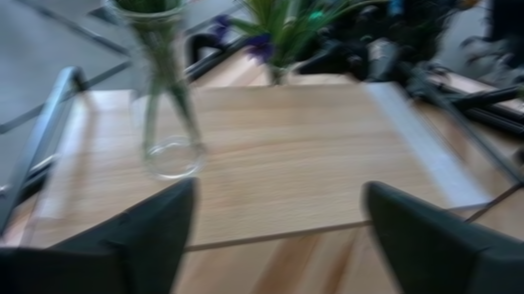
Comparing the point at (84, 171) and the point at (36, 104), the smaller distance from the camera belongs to the point at (84, 171).
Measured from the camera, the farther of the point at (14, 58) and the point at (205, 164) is the point at (14, 58).
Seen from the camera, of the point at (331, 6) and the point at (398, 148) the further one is the point at (331, 6).
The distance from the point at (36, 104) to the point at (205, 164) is 193.5 centimeters.
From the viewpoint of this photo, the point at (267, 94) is 34.9 centimeters away.
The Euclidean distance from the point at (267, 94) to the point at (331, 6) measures 16.2 centimeters.
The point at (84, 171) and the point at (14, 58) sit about 240.4 centimeters from each other.
